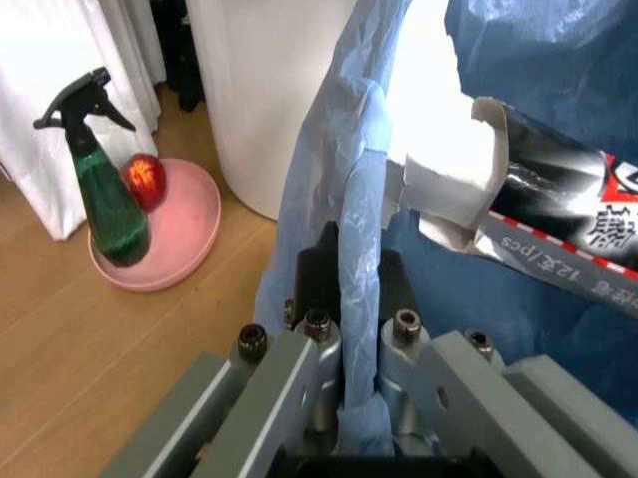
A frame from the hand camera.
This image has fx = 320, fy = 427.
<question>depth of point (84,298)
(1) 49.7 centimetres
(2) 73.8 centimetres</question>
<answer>(1)</answer>
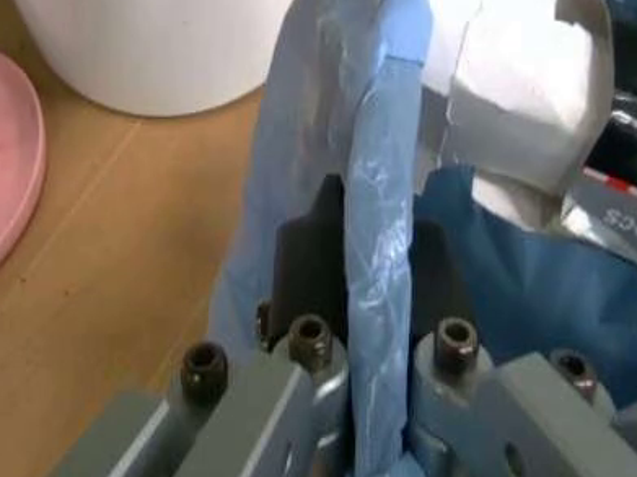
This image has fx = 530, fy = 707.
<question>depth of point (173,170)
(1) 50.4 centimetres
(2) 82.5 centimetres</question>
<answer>(1)</answer>
